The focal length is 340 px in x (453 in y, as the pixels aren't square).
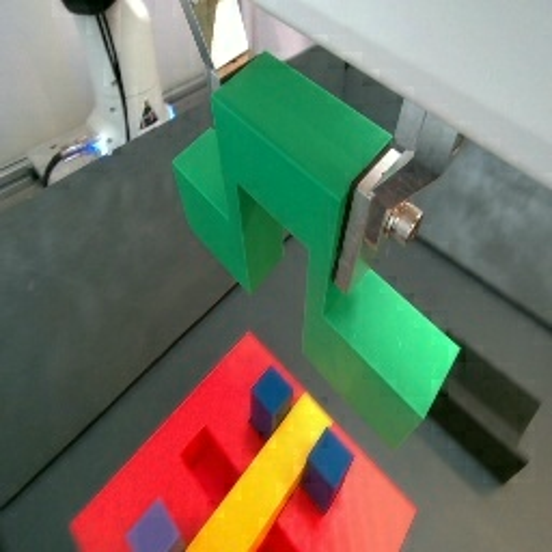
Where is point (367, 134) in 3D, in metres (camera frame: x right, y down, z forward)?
(0.035, -0.038, 0.119)

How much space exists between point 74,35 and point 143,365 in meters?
0.568

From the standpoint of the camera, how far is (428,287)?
1.800ft

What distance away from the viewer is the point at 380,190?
10.6 cm

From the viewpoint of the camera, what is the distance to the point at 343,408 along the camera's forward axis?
0.432m

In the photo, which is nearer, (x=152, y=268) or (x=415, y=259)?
(x=152, y=268)

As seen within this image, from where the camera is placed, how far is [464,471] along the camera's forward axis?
15.59 inches

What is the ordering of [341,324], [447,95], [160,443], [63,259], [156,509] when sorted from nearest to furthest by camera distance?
[447,95]
[341,324]
[156,509]
[160,443]
[63,259]

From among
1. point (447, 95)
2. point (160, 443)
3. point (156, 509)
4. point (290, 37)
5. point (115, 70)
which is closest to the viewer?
point (447, 95)

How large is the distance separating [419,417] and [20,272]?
405 mm

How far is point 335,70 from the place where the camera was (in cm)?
67.1

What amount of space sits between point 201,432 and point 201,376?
0.317 feet

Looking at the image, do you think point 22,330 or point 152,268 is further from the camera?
point 152,268

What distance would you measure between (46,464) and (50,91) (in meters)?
0.582

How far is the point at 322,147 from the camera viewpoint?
118 mm

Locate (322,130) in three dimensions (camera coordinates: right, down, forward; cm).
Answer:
(1.9, -4.0, 12.1)

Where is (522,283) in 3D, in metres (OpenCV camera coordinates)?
(0.401, 0.006, 0.529)

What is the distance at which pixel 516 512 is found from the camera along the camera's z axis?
37.5cm

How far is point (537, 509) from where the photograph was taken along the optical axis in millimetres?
377

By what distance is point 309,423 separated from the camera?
335 millimetres

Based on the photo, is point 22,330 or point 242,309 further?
point 242,309

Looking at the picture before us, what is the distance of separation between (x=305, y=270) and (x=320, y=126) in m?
0.440

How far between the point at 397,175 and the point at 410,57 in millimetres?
40
